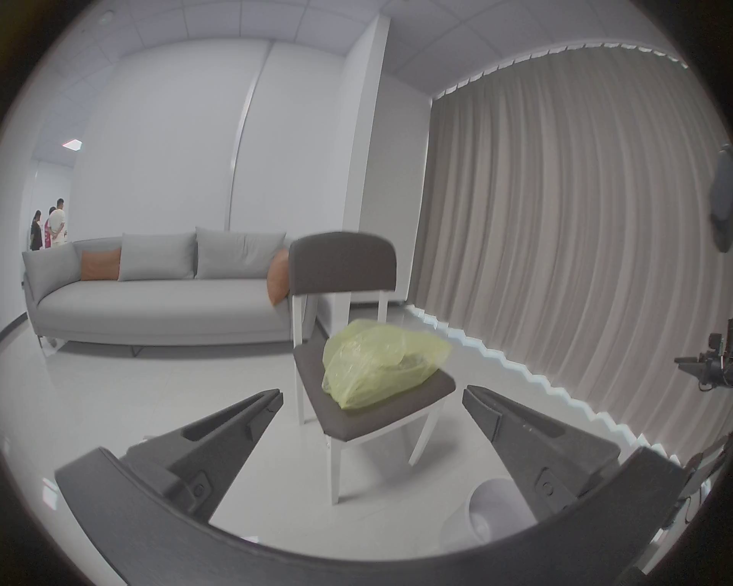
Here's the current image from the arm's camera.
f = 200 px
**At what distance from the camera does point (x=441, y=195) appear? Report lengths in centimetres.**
198.4 centimetres

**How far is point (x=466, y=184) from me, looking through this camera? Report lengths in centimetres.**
168.2 centimetres

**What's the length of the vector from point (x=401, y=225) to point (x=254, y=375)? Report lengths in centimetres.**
204.9 centimetres

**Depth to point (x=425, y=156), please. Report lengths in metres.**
2.103 metres

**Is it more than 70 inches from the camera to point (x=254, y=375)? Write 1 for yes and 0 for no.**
0

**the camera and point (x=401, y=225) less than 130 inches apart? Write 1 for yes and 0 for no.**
1

